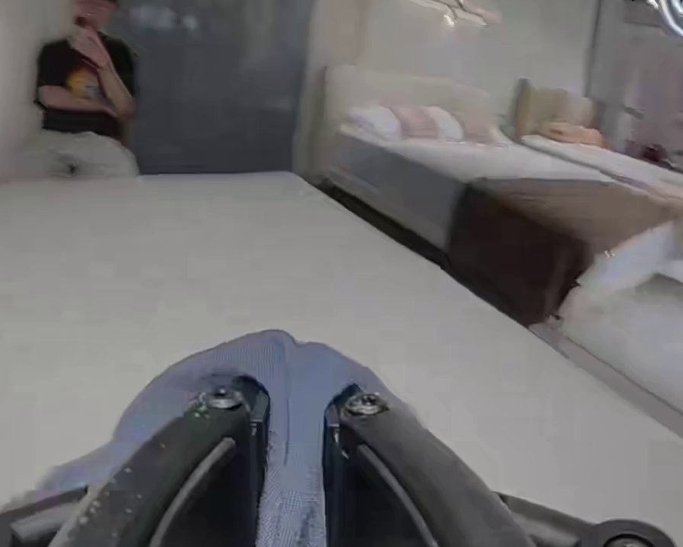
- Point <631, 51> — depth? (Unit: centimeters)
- About 492.7 centimeters.
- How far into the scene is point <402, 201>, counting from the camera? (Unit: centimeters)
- About 235.9 centimeters.
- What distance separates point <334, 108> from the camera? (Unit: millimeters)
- About 2879 millimeters.
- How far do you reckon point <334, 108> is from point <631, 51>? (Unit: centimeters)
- About 520.3 centimeters.
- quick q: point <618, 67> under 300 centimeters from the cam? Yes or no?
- No.
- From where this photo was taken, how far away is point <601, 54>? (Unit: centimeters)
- About 464.5 centimeters.
